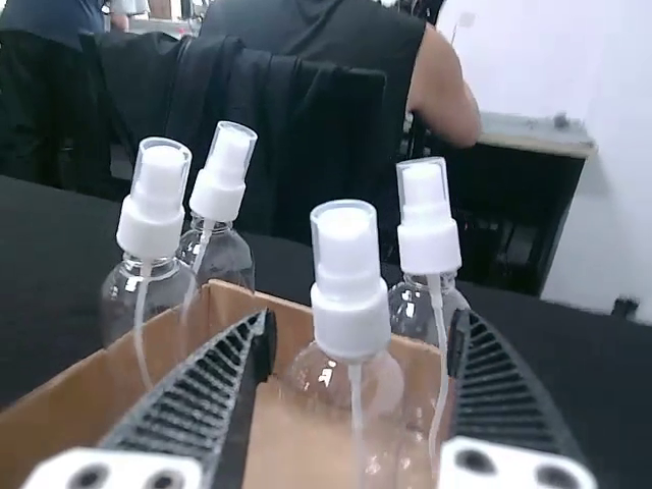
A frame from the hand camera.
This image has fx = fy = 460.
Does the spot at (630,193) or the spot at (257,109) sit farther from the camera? the spot at (630,193)
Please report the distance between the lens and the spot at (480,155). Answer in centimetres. About 129.1 centimetres.
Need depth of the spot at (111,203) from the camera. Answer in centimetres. Roughly 43.9 centimetres.
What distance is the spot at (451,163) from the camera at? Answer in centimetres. 131.8 centimetres or so.
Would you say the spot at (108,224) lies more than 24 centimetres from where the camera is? Yes.
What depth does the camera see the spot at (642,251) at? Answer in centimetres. Around 122.7 centimetres.
